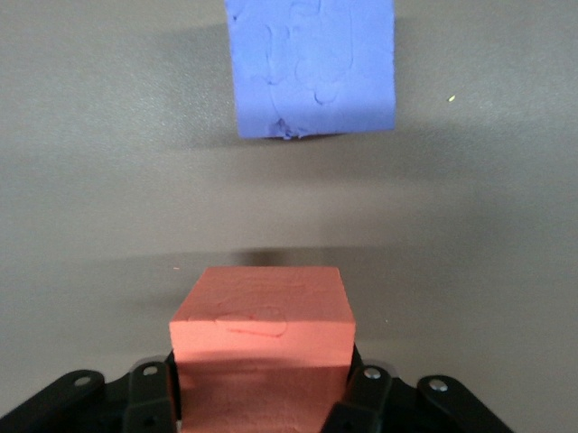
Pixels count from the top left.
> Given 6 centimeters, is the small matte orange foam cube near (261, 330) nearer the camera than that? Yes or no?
no
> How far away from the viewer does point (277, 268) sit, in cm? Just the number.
16.3
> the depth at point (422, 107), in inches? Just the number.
7.5
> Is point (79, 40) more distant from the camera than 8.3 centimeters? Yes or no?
yes
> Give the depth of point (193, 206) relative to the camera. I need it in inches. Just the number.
7.9
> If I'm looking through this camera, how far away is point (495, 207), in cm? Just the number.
20.5
